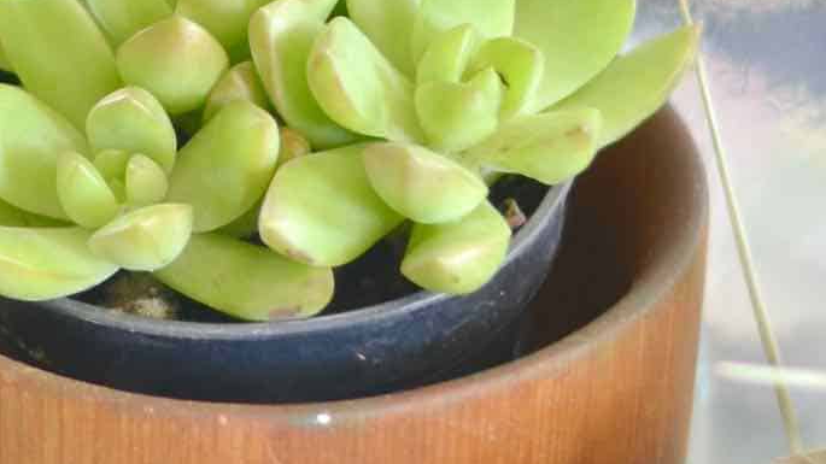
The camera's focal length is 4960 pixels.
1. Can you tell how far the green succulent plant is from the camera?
687 mm
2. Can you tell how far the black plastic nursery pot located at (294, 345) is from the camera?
679 mm
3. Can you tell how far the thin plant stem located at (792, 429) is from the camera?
730 mm
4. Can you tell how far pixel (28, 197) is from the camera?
692 mm
